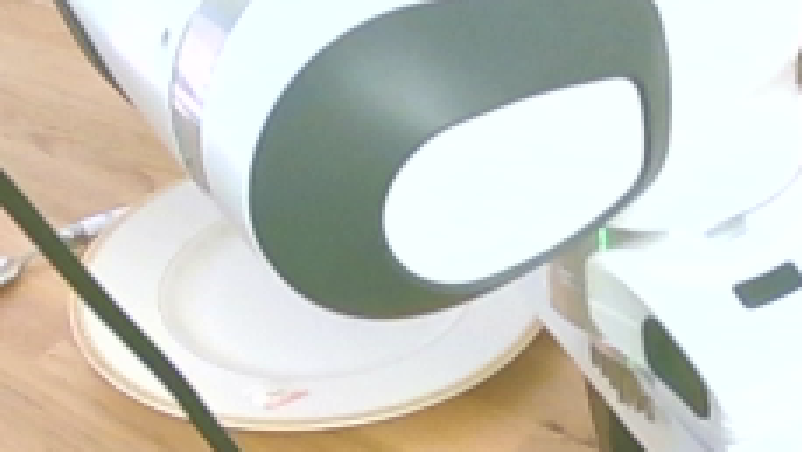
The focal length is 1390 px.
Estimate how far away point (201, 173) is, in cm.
35.3
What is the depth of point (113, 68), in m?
0.382
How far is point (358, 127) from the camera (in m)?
0.299
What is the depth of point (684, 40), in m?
0.346
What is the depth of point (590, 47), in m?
0.313
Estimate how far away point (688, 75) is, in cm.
35.3
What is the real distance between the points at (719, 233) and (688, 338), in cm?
3.2
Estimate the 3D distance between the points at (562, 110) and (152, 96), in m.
0.115
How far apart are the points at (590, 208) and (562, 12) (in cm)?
4.9
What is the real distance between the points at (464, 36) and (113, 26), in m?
0.121
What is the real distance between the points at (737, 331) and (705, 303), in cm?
1.2
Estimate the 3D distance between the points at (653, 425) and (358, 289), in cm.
17.2
